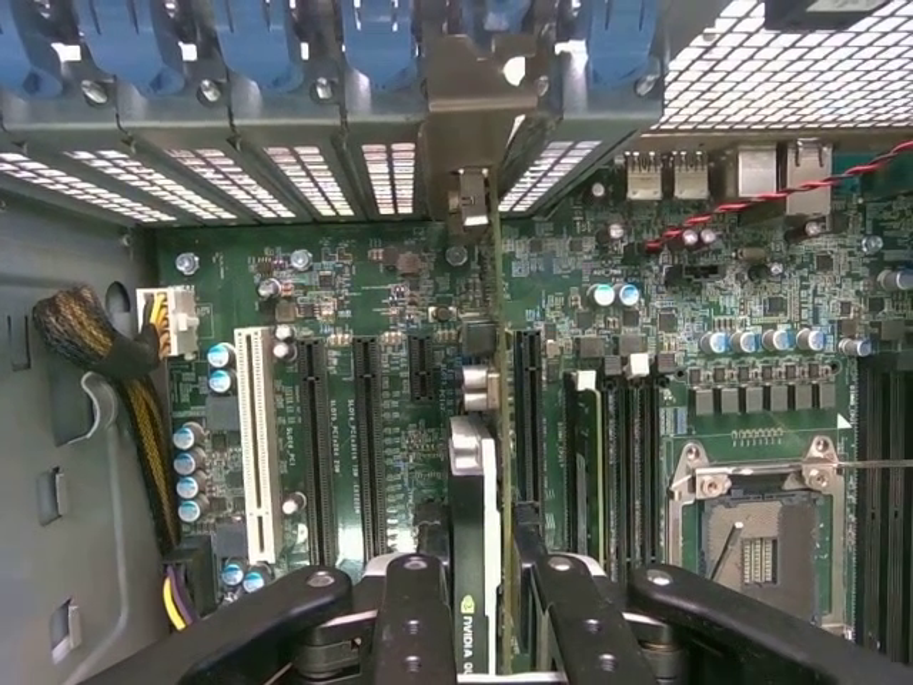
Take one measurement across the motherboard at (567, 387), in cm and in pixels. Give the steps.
Actual size ≈ 27.8 cm
Edges: (169, 366), (859, 404)
Size in the image = √((859 - 169)² + (404 - 366)²) = 691 px
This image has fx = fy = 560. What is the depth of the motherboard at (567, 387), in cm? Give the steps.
Depth = focal length × actual size / size in the image = 560 × 27.8 / 691 = 22.5 cm
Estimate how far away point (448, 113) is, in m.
0.106
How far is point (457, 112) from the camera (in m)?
0.106
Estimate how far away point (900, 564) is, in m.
0.236
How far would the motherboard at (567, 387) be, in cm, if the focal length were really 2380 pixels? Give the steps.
Depth = focal length × actual size / size in the image = 2380 × 27.8 / 691 = 95.8 cm
